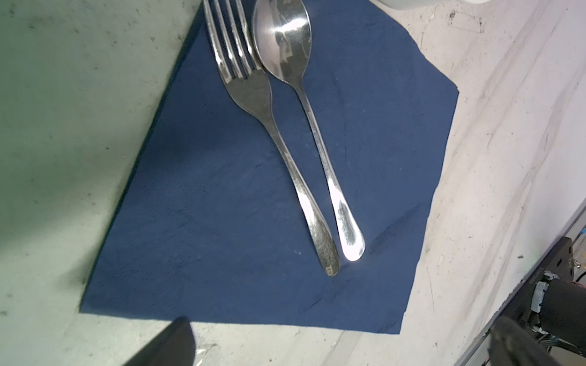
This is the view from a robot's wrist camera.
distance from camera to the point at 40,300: 0.15 metres.
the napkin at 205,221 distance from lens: 0.17 metres.
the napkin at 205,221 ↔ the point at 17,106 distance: 0.08 metres.
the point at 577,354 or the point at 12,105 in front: The point at 12,105.
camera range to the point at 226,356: 0.19 metres.
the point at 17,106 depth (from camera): 0.14 metres.
